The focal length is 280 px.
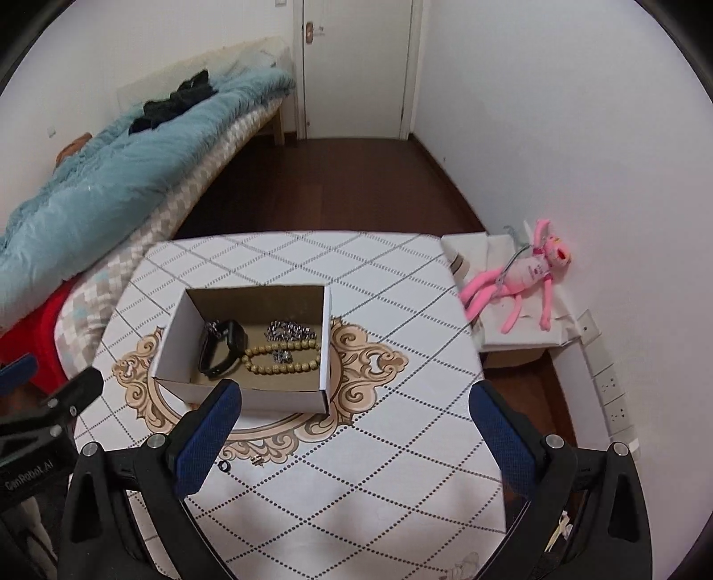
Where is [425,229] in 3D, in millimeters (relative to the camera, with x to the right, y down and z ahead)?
(321, -331, 1182)

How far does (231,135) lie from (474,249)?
0.994 meters

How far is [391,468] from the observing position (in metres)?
0.234

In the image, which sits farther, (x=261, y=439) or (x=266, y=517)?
(x=261, y=439)

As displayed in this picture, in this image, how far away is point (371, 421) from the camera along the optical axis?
265mm

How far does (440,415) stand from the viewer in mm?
269

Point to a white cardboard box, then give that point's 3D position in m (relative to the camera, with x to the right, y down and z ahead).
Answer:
[174, 344], at (-0.195, 0.044, 0.250)

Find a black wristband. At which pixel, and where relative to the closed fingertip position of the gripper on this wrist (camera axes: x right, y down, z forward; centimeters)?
[221, 348], offset (-16.3, 1.9, 17.7)

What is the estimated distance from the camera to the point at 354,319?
1.128 feet

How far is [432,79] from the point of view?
4.309ft

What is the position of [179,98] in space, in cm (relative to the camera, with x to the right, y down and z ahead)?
(-89.1, -104.6, 88.7)

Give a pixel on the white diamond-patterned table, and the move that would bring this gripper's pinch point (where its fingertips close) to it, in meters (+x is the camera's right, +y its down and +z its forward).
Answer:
(401,312), offset (0.060, -0.024, 0.223)

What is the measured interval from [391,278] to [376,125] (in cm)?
203.2

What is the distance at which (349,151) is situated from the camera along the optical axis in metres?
1.735

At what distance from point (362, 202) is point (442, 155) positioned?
0.661 metres

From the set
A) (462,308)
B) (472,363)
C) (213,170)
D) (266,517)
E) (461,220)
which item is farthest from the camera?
(461,220)

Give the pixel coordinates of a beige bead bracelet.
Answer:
[281,359]

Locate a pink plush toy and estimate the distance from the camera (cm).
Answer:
[522, 277], 66.7 cm

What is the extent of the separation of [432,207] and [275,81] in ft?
3.826

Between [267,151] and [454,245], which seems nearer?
[454,245]

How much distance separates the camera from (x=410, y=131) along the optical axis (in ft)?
6.282

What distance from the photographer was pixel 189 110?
0.712 m
